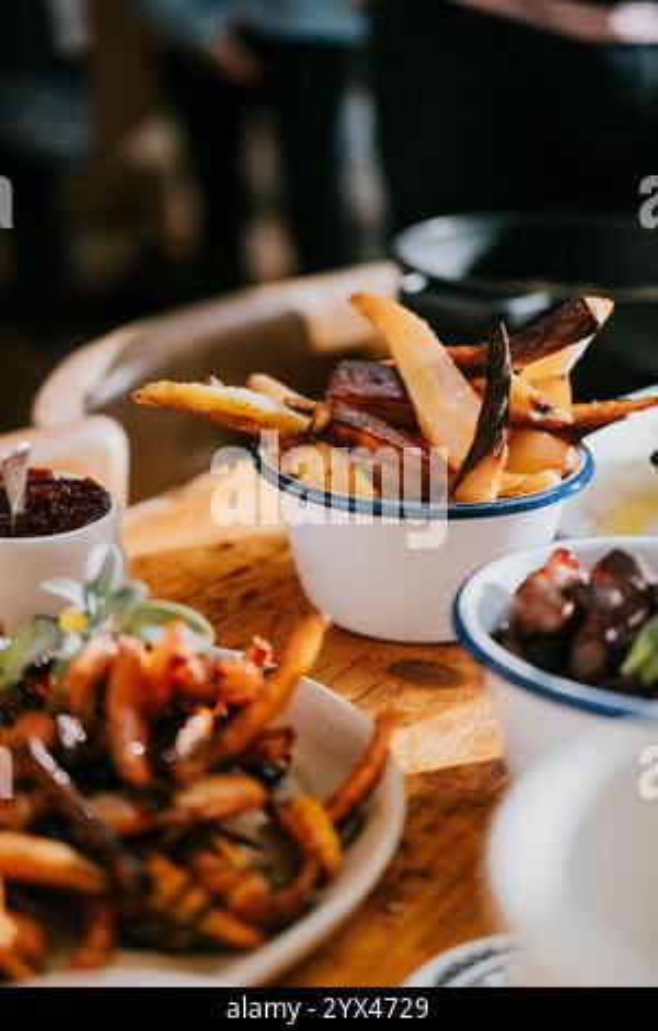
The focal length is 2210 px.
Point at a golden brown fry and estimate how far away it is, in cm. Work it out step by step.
Position in the image: (488, 431)
Edge pixels: (472, 503), (503, 325)
Size in the image = √((503 − 472)² + (503 − 325)²) = 181 px
Actual size ≈ 6.3 cm
Distance = focal length × actual size ÷ size in the image = 2210 × 6.3 ÷ 181 = 76.9 cm
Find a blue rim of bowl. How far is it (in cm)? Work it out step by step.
Position in the image: (428, 510)
Edge pixels: (262, 474), (577, 492)
Size in the image = √((577 − 262)² + (492 − 474)²) = 316 px
Actual size ≈ 11.5 cm
Distance = focal length × actual size ÷ size in the image = 2210 × 11.5 ÷ 316 = 80.4 cm
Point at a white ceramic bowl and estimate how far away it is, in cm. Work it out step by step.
Position in the image: (406, 549)
Edge pixels: (297, 562), (556, 527)
Size in the image = √((556 − 297)² + (562 − 527)²) = 261 px
Actual size ≈ 9.6 cm
Distance = focal length × actual size ÷ size in the image = 2210 × 9.6 ÷ 261 = 81.3 cm
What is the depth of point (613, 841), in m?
0.648
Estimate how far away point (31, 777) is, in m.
0.670
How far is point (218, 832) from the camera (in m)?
0.666
